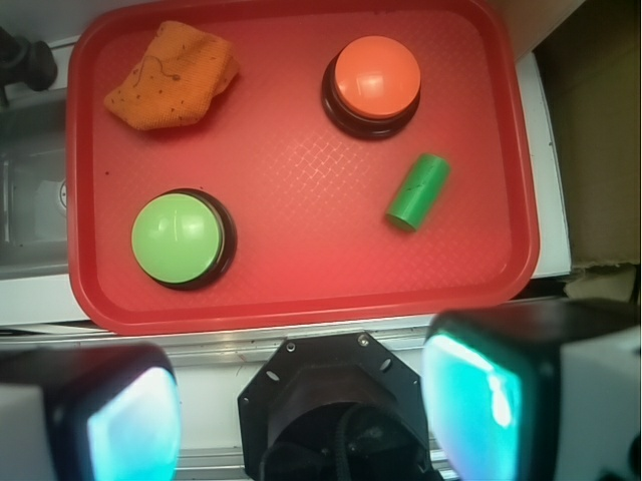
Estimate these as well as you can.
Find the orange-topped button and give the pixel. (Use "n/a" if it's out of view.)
(376, 82)
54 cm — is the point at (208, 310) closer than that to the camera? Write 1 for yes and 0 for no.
1
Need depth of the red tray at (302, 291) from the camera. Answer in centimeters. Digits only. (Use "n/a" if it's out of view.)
29.2
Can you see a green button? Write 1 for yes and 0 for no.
1
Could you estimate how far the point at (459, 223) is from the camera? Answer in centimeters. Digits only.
29.7
